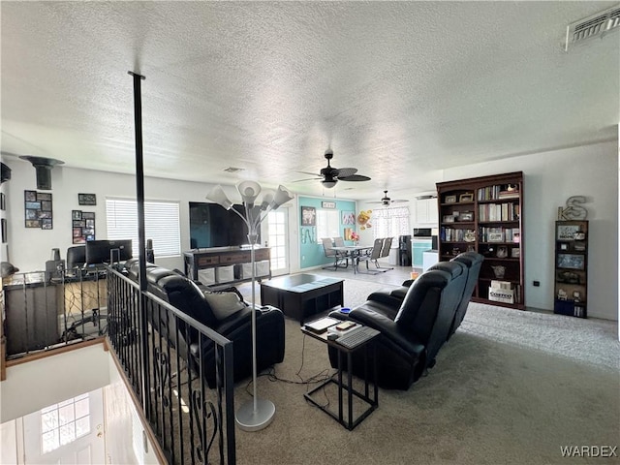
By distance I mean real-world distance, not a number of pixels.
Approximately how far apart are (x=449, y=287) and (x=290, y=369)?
1.63 meters

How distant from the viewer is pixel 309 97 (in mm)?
2184

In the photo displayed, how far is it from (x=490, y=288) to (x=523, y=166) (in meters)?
2.02

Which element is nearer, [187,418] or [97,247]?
[187,418]

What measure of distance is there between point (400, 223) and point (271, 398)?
8.13 metres

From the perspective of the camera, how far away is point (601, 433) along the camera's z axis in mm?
1720

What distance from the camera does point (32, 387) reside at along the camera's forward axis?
280 centimetres

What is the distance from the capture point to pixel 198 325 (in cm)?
121

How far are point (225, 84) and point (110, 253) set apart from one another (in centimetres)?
260

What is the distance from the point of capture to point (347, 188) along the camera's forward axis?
23.2 ft

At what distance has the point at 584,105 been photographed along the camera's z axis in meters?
2.47

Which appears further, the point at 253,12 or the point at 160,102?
the point at 160,102

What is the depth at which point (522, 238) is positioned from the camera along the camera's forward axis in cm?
415

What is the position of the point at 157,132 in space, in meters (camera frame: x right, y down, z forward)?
(-1.66, -1.09, 2.92)

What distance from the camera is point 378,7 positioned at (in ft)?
4.28

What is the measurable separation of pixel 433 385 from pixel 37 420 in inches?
223

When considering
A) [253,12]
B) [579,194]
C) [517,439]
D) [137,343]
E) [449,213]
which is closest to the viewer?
[253,12]

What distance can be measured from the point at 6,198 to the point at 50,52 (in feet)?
11.7

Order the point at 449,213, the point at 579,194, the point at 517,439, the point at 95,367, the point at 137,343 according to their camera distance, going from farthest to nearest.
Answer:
the point at 449,213, the point at 579,194, the point at 95,367, the point at 137,343, the point at 517,439

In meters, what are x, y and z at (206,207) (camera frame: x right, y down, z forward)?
(-2.22, -0.53, 5.81)

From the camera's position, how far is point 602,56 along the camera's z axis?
1.74 m

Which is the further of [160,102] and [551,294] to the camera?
[551,294]

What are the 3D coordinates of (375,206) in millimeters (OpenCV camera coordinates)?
(2398, -942, 9883)
